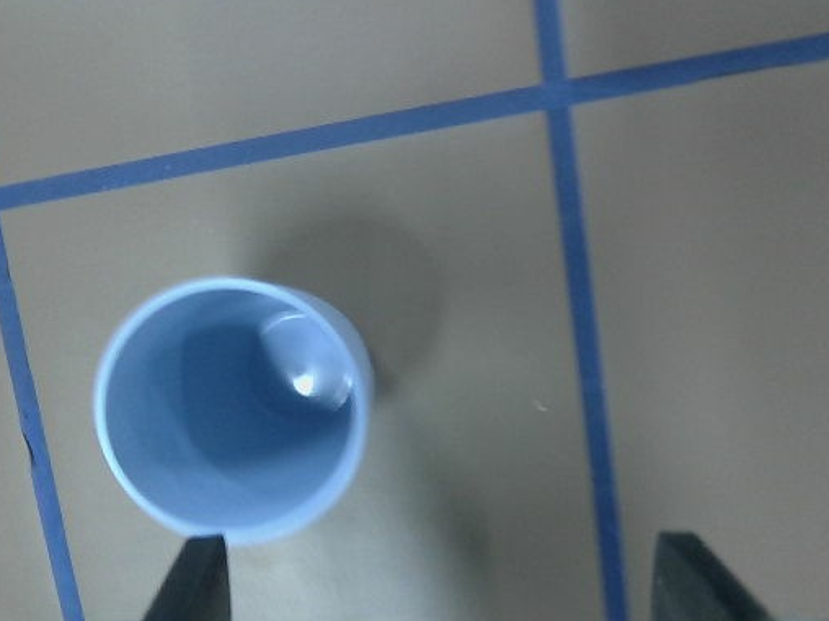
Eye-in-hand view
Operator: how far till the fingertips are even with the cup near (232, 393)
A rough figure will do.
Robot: about 15cm
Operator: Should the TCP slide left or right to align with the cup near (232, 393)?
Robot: left
